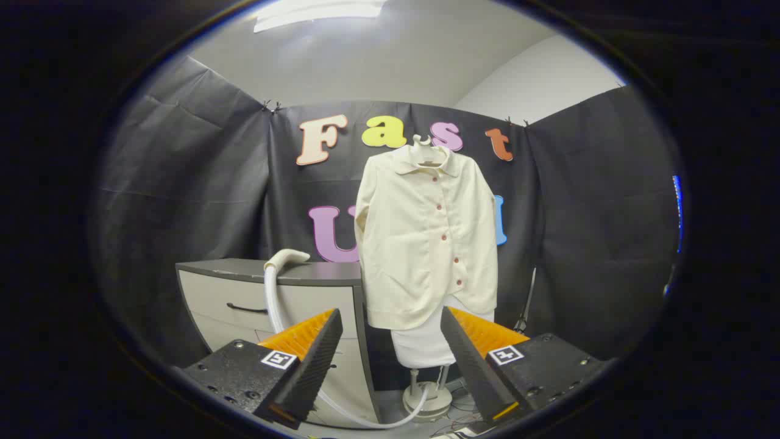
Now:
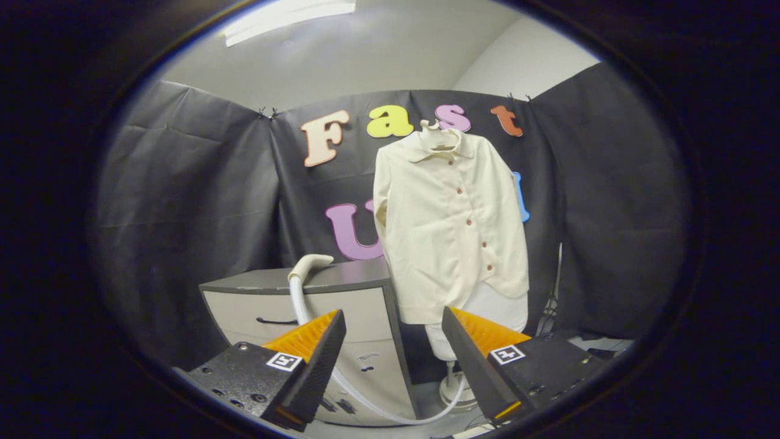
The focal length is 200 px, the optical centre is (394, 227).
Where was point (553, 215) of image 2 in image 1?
[530, 239]
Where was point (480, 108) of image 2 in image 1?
[475, 129]
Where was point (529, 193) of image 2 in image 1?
[509, 217]
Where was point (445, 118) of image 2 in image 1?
[438, 135]
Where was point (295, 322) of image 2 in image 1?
[264, 311]
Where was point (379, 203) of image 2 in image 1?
[361, 209]
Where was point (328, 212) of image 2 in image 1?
[311, 212]
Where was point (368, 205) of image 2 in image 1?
[350, 210]
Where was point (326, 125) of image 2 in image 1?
[324, 127]
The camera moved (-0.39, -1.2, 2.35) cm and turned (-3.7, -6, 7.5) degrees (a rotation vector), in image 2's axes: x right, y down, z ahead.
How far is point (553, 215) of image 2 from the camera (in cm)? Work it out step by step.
Match in image 1: (530, 239)
Lens distortion: too large to triangulate
Estimated depth ≈ 93.2 cm
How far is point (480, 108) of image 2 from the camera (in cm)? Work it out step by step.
Match in image 1: (475, 129)
Lens distortion: too large to triangulate
Estimated depth ≈ 94.3 cm
